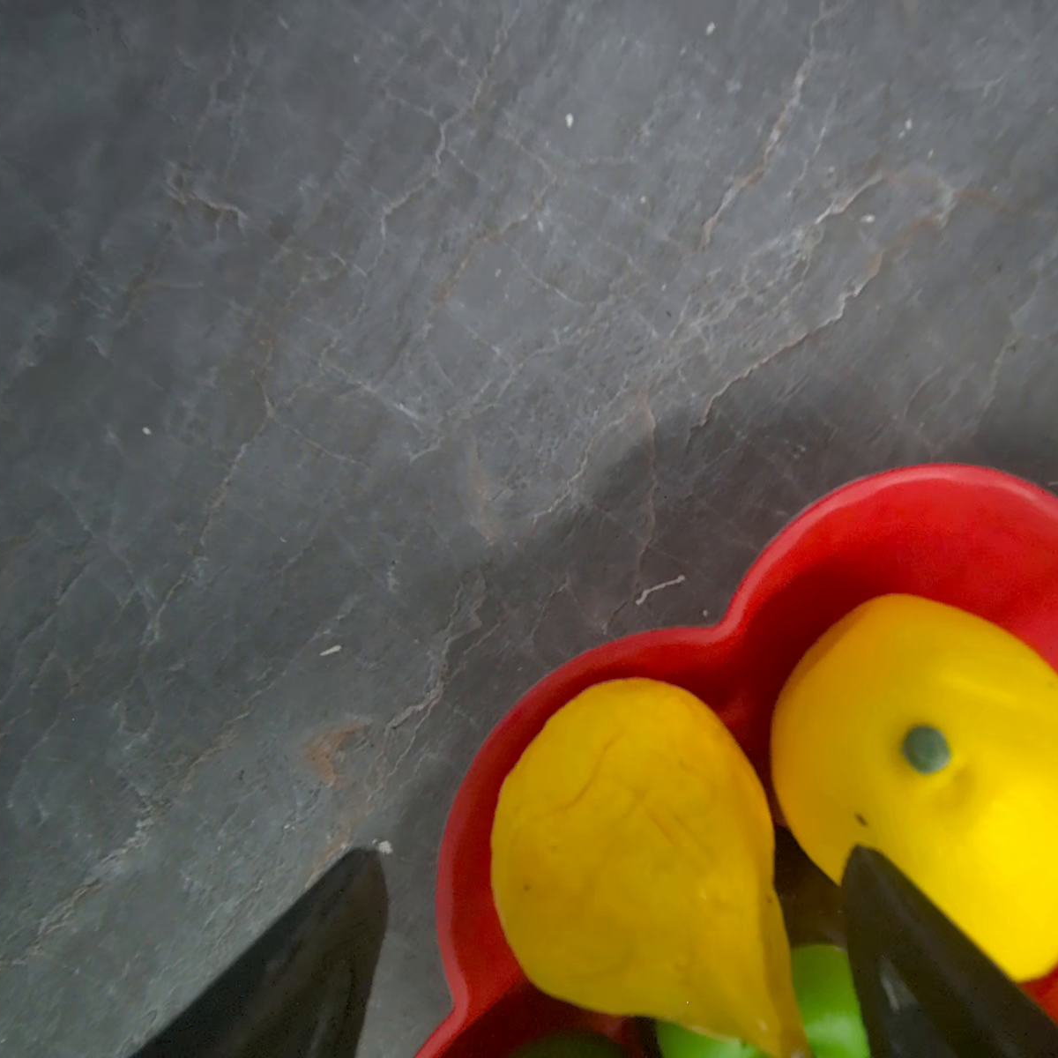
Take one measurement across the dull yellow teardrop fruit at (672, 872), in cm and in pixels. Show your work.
Actual size ≈ 4.9 cm
Edge pixels: (494, 900), (774, 857)
Size in the image = √((774 - 494)² + (900 - 857)²) = 283 px
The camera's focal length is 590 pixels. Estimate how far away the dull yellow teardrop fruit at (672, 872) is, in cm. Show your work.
Distance = focal length · actual size / size in the image = 590 · 4.9 / 283 = 10.2 cm
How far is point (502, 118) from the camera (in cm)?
16.1
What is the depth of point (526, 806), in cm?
10.4
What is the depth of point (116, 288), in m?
0.15
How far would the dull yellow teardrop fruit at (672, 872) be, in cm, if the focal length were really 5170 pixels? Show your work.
Distance = focal length · actual size / size in the image = 5170 · 4.9 / 283 = 89.5 cm
